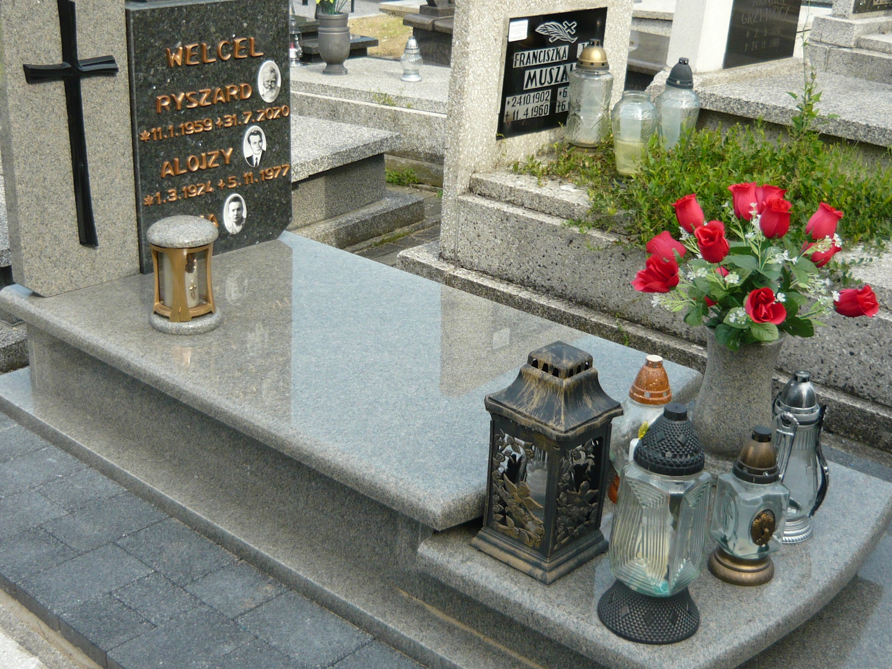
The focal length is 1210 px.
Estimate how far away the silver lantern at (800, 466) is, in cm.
235.3
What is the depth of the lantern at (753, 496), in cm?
218.2
